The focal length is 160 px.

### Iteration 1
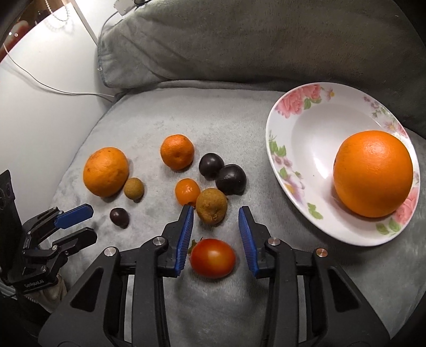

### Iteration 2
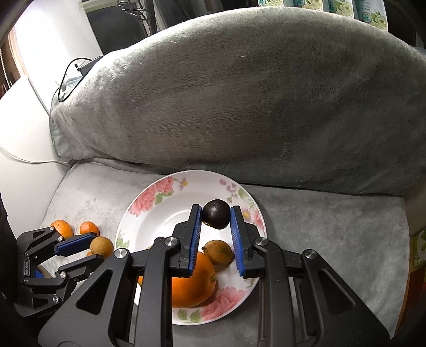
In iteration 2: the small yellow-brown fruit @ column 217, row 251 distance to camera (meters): 0.140
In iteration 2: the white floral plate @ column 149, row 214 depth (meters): 0.199
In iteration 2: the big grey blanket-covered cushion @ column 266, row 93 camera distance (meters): 0.111
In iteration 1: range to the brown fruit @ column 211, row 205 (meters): 0.124
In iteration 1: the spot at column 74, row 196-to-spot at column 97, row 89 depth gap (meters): 0.105
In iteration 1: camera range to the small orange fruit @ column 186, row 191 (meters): 0.143
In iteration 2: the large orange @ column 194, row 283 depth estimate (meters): 0.101
